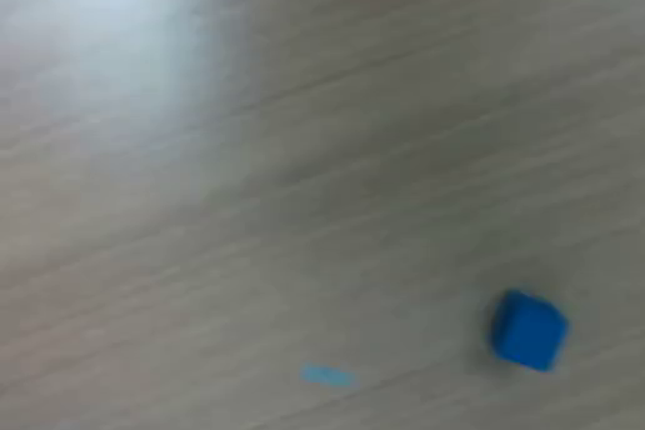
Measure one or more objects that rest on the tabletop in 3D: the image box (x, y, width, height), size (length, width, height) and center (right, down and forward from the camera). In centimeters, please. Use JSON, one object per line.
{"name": "blue cube", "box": [491, 290, 78, 81], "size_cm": [2.9, 2.8, 2.6], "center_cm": [9.3, 5.0, 34.3]}

